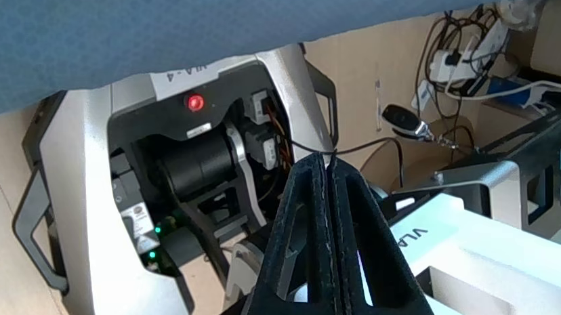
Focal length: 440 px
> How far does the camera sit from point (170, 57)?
31.1 centimeters.
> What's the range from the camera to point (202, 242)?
78.3 centimeters.
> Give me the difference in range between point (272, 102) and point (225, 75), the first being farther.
11.1 centimeters.
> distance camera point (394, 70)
124.1 centimeters.
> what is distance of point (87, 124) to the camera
57.8 centimeters.
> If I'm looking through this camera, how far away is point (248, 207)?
80.7 centimeters.
